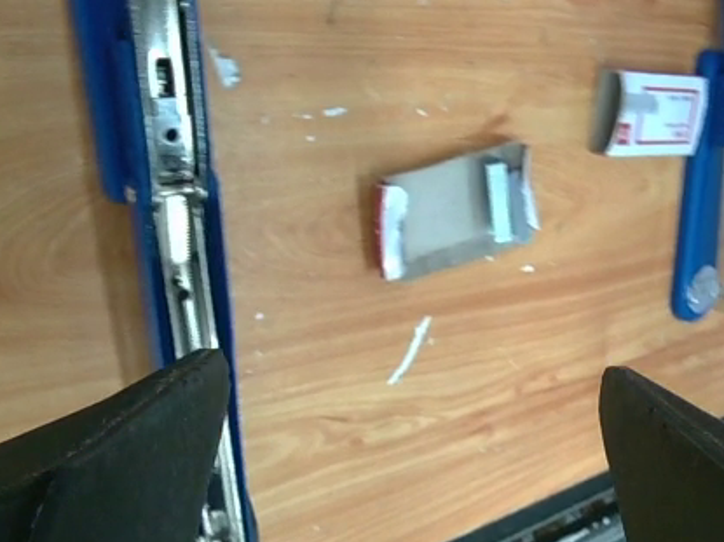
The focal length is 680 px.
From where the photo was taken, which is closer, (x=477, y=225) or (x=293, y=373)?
(x=293, y=373)

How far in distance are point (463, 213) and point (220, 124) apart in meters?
0.107

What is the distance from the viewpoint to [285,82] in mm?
237

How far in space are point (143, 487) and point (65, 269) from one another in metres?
0.128

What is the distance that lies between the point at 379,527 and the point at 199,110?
0.206 metres

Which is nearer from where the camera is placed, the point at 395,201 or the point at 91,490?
the point at 91,490

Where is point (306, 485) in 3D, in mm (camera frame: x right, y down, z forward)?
(-23, 89, 283)

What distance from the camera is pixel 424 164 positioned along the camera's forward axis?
275 mm

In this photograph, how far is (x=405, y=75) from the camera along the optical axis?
26.0 cm

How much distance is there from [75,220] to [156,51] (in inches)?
2.35

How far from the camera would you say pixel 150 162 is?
0.637 ft

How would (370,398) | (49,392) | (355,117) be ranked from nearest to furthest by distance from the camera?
(49,392), (355,117), (370,398)

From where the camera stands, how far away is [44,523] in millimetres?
80

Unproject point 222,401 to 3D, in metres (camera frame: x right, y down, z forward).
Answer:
(-0.030, 0.028, 0.149)

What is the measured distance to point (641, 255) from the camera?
361mm

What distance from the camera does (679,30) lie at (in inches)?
13.09

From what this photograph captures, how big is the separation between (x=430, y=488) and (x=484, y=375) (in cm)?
6.0

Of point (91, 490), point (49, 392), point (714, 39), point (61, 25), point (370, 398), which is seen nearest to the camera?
point (91, 490)

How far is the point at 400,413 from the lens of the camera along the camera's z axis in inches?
11.82

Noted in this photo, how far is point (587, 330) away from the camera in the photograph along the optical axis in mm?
353

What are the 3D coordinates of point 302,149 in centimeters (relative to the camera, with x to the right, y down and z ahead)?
(-2.1, -4.3, 24.6)

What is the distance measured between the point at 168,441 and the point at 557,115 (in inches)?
9.59
